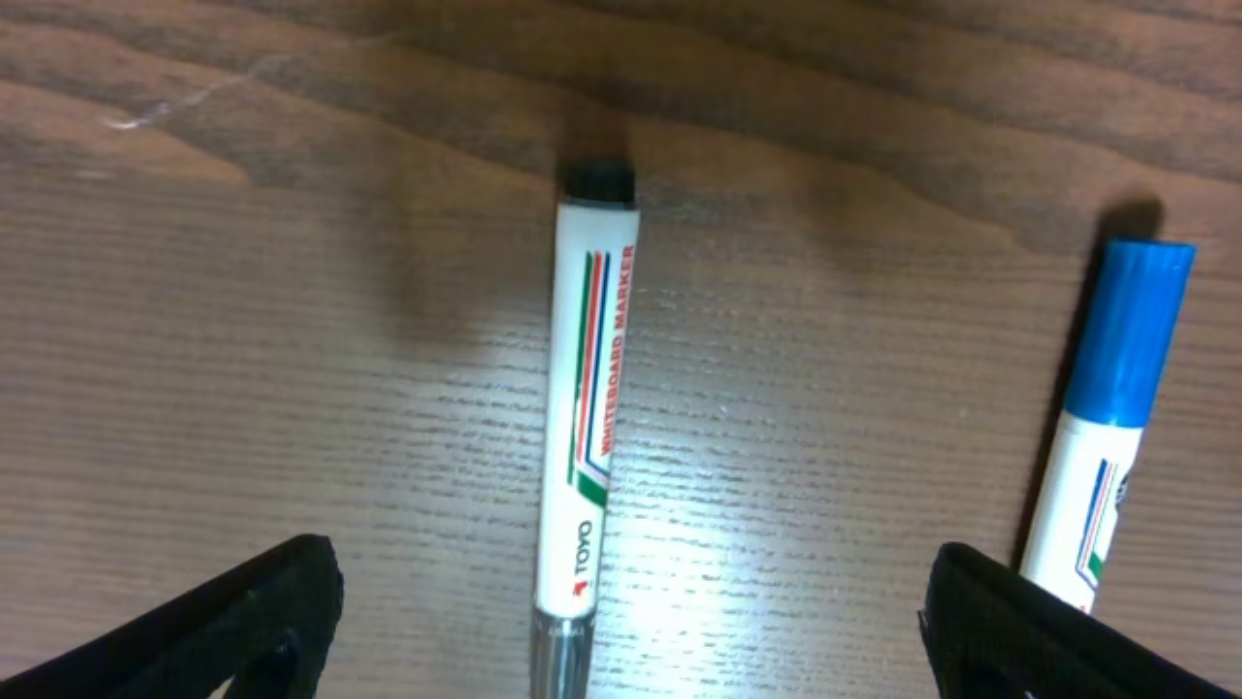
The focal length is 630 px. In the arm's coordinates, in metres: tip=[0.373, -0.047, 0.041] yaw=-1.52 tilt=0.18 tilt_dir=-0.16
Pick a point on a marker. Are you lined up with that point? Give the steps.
Marker: at (1145, 272)
Going straight down, the gripper lands at: (614, 458)
Error right in the image ≈ 0.107 m
Error up in the image ≈ 0.040 m
Image right, in the arm's axes = (cos(yaw), sin(yaw)) = (cos(-1.52), sin(-1.52)) = (0.051, -0.999)
Image up, in the arm's axes = (-sin(yaw), cos(yaw)) = (0.999, 0.051)
Move = error right × image right + error up × image up = 0.107 × (0.051, -0.999) + 0.040 × (0.999, 0.051) = (0.045, -0.105) m
Goal = tip + move = (0.373, -0.047) + (0.045, -0.105) = (0.418, -0.152) m
Length of the move = √(0.045² + (-0.105)²) = 0.114 m
Lined up (within 0.02 m)? 0.114 ≥ 0.02, so no
